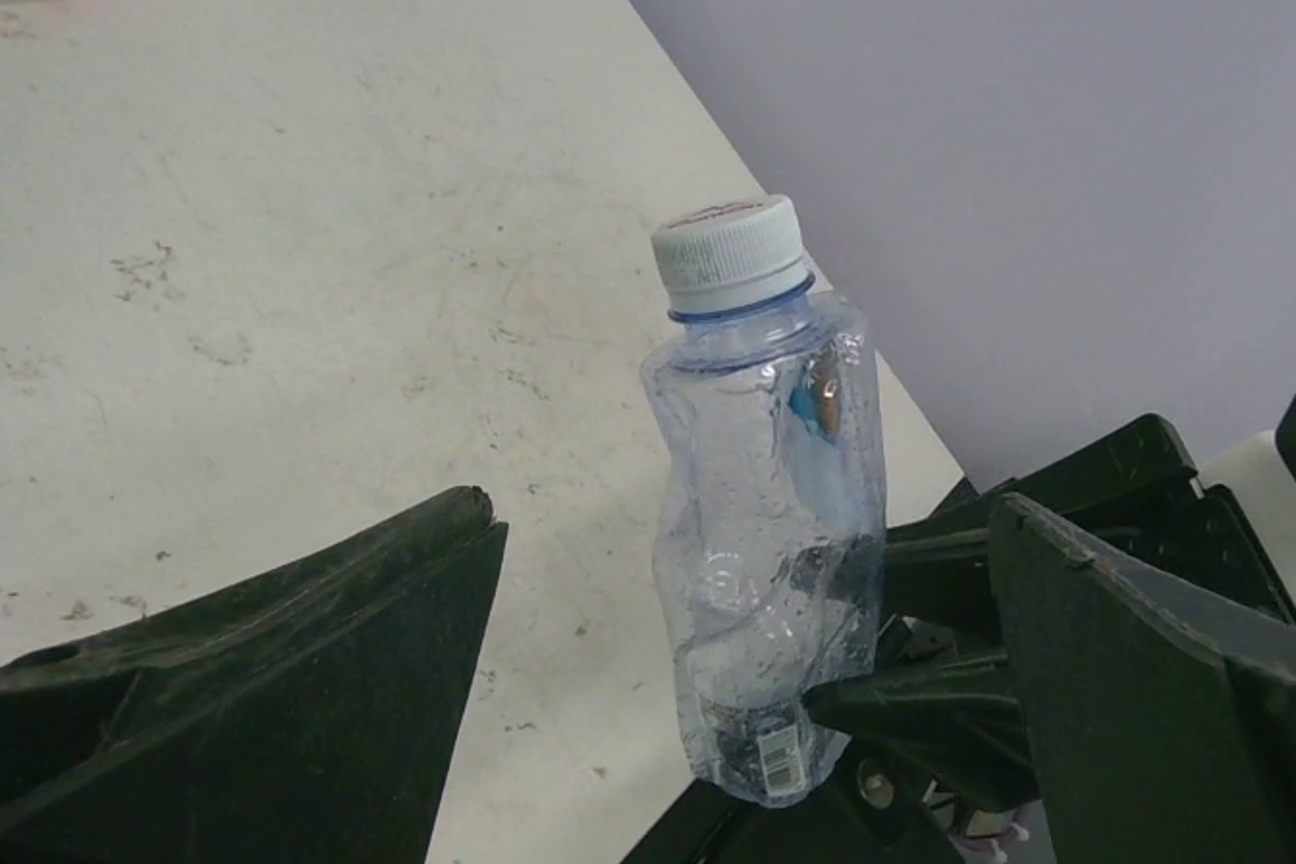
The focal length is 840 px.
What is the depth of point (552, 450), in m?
0.479
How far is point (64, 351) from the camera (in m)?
0.342
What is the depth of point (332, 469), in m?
0.391
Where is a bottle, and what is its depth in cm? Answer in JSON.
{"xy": [762, 380], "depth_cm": 17.9}
